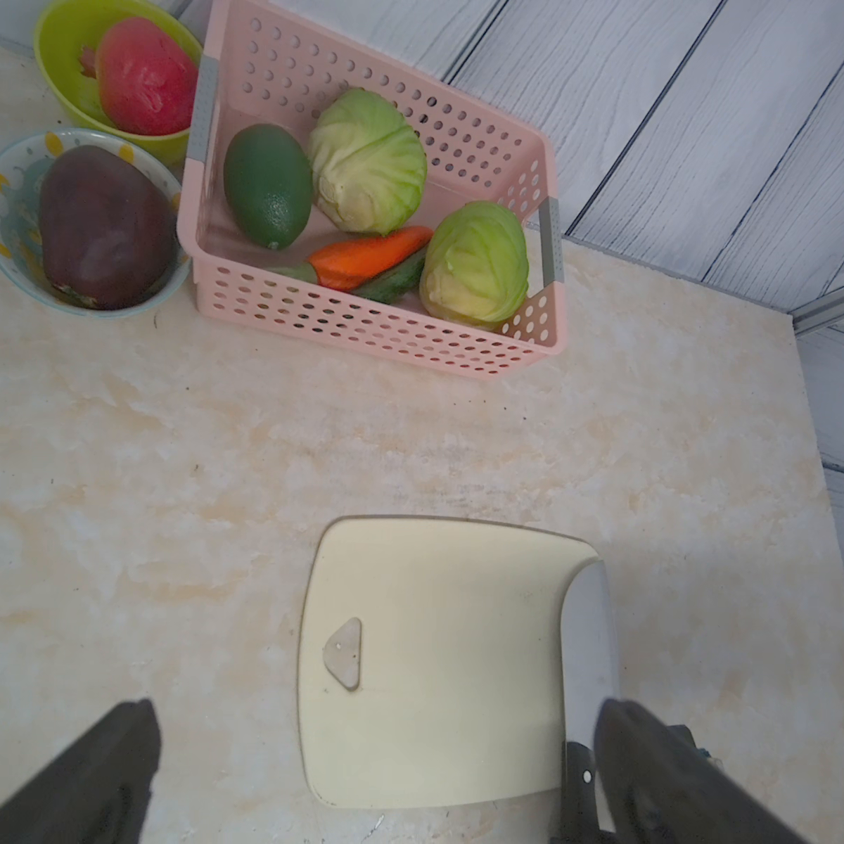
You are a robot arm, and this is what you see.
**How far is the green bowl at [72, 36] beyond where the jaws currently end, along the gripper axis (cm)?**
35.8 centimetres.

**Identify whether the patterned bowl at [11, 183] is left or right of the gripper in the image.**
Left.

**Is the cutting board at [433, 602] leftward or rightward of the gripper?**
Right.

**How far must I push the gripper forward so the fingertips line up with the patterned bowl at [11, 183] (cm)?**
25.9 centimetres.

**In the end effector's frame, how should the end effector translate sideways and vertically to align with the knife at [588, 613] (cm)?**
21.1 centimetres to the right; 24.2 centimetres down.

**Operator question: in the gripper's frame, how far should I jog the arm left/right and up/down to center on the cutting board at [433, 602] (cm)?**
6.2 centimetres to the right; 19.2 centimetres down.

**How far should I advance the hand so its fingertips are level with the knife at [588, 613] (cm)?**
25.1 centimetres.

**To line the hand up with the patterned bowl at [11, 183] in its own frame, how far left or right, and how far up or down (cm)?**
20.9 centimetres to the left; 8.6 centimetres up.

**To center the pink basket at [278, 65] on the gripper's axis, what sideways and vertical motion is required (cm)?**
6.1 centimetres to the left; 16.3 centimetres up.

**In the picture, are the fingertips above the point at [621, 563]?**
No.

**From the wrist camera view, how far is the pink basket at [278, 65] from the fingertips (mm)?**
433 millimetres.

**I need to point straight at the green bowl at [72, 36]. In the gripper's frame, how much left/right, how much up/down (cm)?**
20.1 centimetres to the left; 17.3 centimetres up.

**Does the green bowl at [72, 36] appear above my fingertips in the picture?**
Yes.

